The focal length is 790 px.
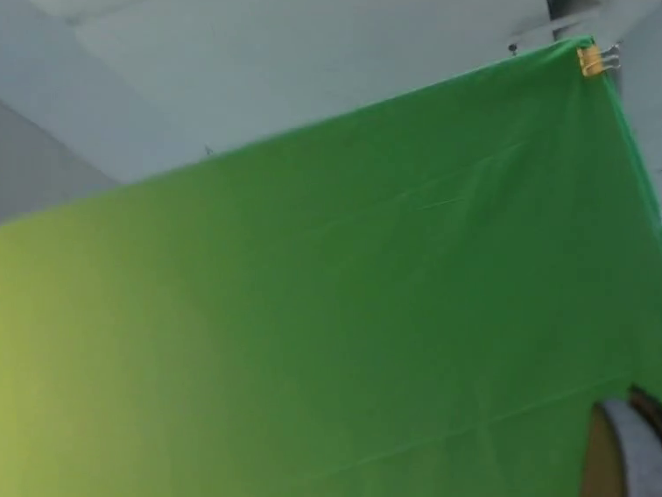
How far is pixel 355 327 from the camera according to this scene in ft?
2.447

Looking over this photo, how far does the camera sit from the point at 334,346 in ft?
2.453

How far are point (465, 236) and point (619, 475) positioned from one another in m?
0.650

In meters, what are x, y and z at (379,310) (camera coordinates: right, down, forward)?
(0.046, 0.058, 0.741)

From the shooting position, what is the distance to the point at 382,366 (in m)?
0.724

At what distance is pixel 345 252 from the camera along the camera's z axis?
772 mm

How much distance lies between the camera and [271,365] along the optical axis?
76.8 cm

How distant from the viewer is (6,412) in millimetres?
907

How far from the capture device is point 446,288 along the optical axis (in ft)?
2.365

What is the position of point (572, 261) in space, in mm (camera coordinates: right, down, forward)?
(214, 12, 696)

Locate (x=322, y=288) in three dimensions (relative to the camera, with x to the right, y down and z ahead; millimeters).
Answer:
(-8, 39, 769)

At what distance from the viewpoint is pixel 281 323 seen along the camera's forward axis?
0.777 metres

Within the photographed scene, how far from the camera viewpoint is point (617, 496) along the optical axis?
8.5 centimetres
